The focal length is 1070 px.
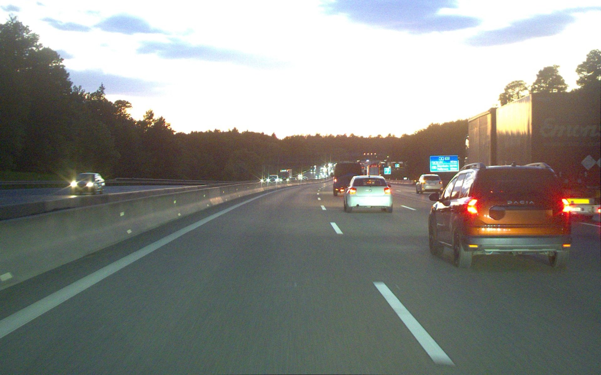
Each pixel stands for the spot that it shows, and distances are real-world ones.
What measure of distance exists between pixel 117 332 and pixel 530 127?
26425 millimetres

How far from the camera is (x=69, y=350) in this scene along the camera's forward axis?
915cm

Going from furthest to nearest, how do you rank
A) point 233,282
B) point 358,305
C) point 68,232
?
point 68,232 > point 233,282 > point 358,305

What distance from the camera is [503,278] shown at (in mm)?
15656

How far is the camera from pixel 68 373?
8124 millimetres

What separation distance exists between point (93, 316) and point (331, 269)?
6.28m

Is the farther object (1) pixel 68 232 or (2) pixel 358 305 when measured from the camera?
(1) pixel 68 232

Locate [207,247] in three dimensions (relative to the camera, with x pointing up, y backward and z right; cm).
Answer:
(-128, -2174, -185)

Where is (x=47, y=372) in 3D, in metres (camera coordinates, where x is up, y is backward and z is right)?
(-1.43, -8.17, -1.91)

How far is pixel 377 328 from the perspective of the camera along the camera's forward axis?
10598 millimetres

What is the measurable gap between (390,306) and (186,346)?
3.53 metres

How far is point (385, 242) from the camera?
23578 millimetres

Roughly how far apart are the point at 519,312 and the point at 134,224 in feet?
45.8

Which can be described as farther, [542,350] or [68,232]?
[68,232]

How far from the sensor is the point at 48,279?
15.0 meters

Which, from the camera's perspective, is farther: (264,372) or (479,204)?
(479,204)

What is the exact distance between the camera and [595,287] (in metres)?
14.4

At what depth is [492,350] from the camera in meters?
9.34

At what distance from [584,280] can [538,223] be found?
1.34 metres

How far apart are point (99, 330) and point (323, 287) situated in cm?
446

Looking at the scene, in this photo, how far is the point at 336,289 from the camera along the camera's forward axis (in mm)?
13965

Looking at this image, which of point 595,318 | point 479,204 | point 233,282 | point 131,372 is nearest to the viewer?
point 131,372

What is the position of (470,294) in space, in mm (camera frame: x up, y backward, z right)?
(-1398, -13591, 2185)
